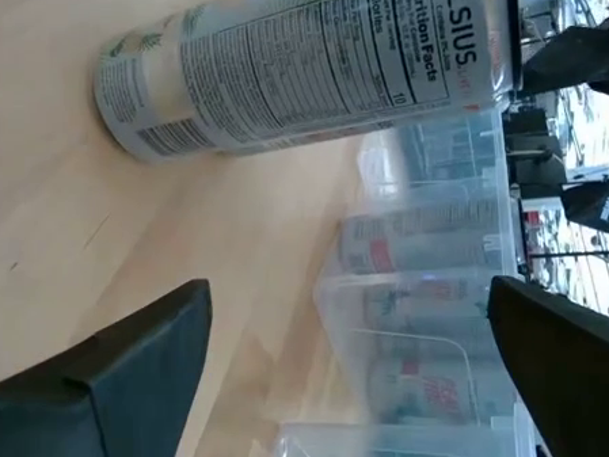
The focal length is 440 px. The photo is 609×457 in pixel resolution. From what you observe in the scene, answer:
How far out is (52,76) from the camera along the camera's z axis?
0.158 meters

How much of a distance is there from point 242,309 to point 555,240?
3798mm

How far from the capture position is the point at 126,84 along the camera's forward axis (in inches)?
6.35

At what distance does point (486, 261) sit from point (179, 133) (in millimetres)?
223

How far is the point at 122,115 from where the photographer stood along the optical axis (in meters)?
0.166

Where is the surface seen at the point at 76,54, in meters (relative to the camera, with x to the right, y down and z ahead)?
(-0.088, -0.067, 0.168)

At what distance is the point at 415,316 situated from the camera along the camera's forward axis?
1.148 feet

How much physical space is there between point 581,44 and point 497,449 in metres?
0.210

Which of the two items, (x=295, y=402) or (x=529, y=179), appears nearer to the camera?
(x=295, y=402)

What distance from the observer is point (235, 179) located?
0.259 metres

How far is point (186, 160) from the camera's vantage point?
0.723ft

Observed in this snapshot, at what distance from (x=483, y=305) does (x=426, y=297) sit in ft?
0.136

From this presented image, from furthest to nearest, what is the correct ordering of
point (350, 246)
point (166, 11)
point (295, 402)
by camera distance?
point (350, 246), point (295, 402), point (166, 11)

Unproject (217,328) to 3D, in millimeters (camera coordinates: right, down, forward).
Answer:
(-45, 53, 230)

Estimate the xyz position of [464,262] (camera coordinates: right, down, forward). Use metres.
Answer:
(0.113, 0.024, 0.312)

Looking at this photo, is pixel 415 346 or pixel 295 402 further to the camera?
pixel 415 346

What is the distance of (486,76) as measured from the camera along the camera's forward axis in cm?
12.4

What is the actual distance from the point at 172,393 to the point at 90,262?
101 mm

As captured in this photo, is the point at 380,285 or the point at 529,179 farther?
the point at 529,179

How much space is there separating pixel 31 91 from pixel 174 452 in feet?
0.431

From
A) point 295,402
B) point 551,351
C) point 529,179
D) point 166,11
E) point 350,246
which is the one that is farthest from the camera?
point 529,179

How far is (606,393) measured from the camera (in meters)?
0.071

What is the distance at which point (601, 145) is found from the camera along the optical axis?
12.709 feet
